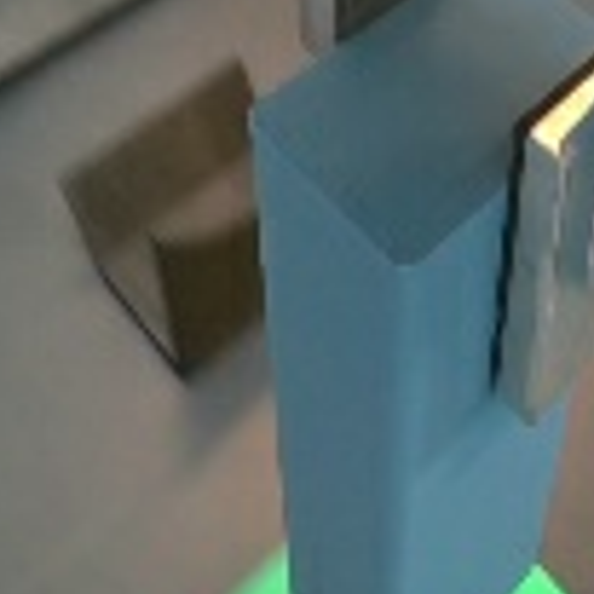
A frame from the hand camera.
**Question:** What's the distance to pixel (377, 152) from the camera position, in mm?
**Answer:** About 123 mm from the camera.

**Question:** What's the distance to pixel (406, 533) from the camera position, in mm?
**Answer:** About 144 mm from the camera.

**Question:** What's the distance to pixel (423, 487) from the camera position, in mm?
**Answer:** About 140 mm from the camera.

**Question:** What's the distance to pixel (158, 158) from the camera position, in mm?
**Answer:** About 526 mm from the camera.

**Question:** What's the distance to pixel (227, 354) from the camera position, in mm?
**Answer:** About 481 mm from the camera.

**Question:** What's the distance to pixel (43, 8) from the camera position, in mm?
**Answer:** About 613 mm from the camera.

